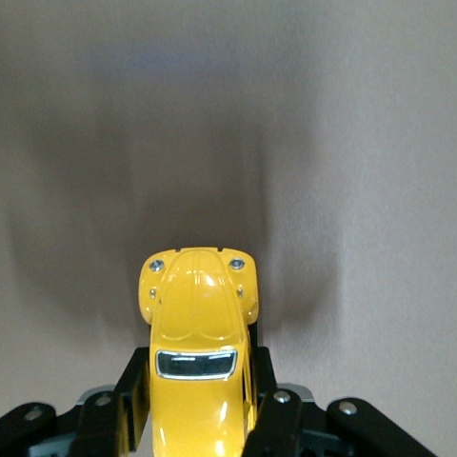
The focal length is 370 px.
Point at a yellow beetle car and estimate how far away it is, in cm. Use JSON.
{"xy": [198, 292], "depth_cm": 12.8}
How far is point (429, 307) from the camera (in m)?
0.154
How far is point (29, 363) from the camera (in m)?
0.166
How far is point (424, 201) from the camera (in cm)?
14.6
